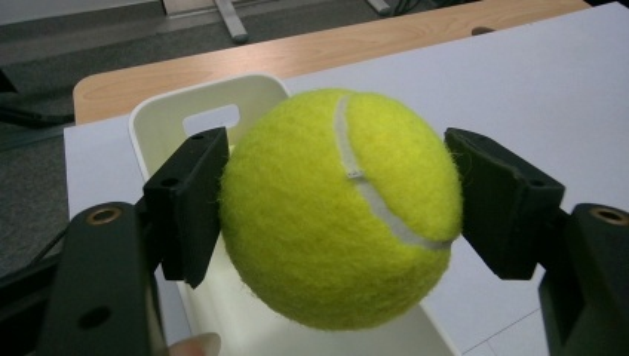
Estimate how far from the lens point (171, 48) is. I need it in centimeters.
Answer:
143.1 centimeters
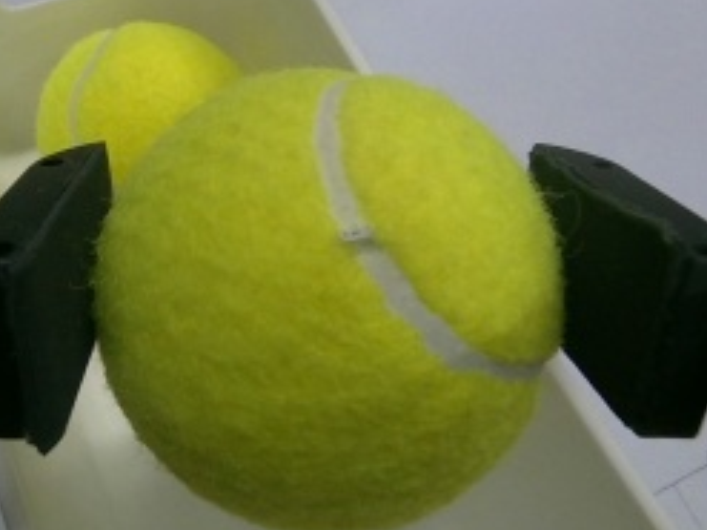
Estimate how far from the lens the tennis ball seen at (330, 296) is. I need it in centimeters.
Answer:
7.3 centimeters
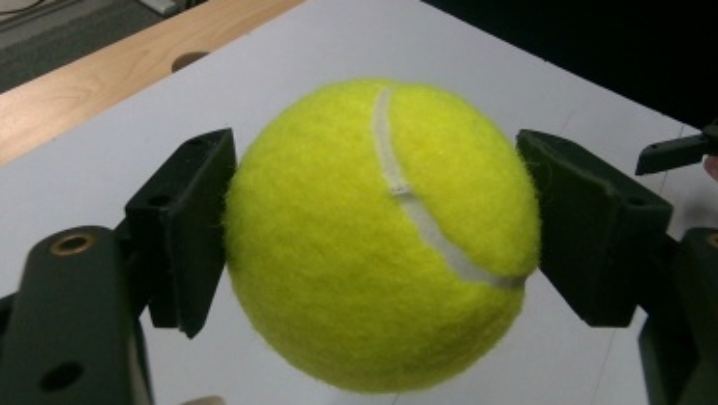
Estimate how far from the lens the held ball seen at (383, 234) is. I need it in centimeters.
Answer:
7.2 centimeters
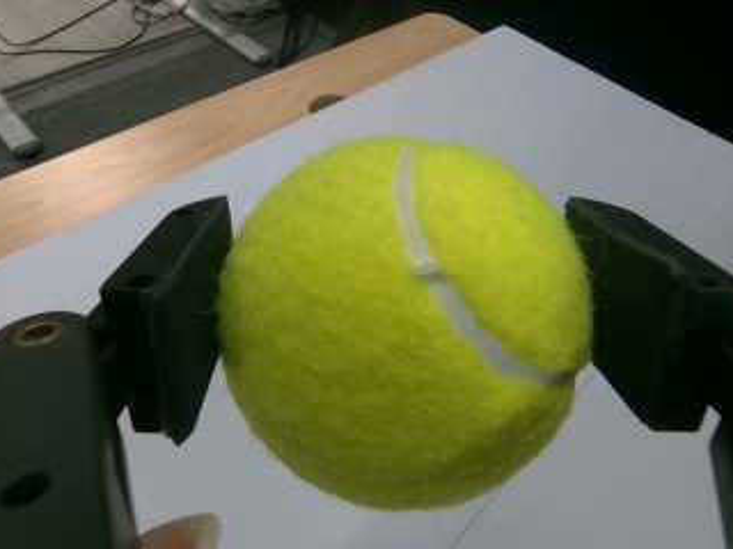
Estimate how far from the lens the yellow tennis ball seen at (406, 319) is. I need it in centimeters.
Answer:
7.2 centimeters
